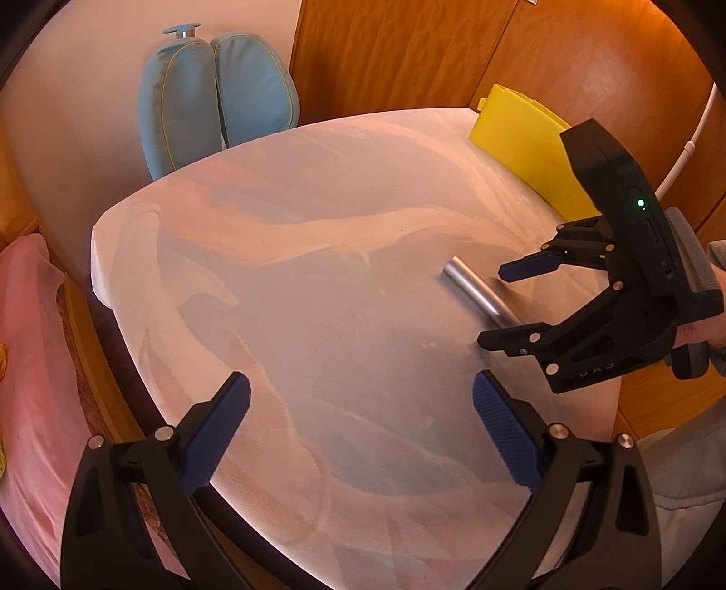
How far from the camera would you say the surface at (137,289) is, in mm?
It's 144 mm away.
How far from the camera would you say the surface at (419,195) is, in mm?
It's 261 mm away.
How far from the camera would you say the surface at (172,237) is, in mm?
It's 171 mm away.
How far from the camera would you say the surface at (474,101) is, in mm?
It's 563 mm away.
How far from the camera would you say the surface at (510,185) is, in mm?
It's 344 mm away.
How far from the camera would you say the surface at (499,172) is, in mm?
It's 361 mm away.
